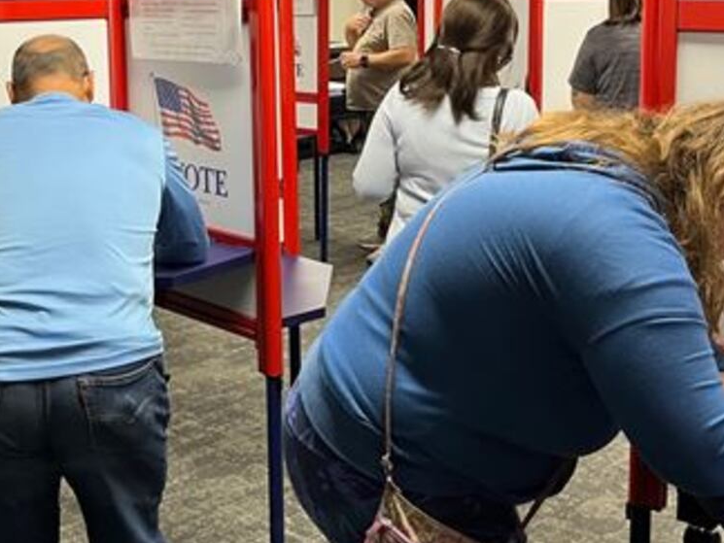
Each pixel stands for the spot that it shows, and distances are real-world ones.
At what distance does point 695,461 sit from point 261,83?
1.33m

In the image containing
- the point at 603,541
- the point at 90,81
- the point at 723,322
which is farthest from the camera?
the point at 603,541

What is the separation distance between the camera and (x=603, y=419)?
1.30 meters

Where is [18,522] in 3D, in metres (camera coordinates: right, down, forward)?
(-0.55, 0.40, 1.90)

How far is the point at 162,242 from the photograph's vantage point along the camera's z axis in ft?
7.28

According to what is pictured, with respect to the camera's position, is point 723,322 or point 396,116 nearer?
point 723,322

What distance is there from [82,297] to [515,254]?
3.00ft

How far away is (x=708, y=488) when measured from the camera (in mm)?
1262

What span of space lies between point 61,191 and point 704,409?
1125 millimetres

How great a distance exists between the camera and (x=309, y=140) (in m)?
5.78

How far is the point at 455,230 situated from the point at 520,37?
372 centimetres

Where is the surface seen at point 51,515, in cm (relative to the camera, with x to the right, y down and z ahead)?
(-51, 40, 194)

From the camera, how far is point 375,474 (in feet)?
4.61

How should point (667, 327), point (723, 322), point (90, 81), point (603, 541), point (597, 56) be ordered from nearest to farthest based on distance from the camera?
point (667, 327) → point (723, 322) → point (90, 81) → point (603, 541) → point (597, 56)

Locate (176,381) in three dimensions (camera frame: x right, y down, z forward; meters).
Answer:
(-0.62, 0.36, 3.92)

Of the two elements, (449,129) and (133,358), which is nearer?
(133,358)

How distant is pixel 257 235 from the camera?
2.38 meters

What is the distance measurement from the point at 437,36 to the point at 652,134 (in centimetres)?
179

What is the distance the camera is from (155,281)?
2.24m

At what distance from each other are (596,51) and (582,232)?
3.00 meters

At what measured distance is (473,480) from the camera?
4.42ft

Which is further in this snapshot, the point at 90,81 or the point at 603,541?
the point at 603,541

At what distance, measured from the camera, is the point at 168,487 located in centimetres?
315
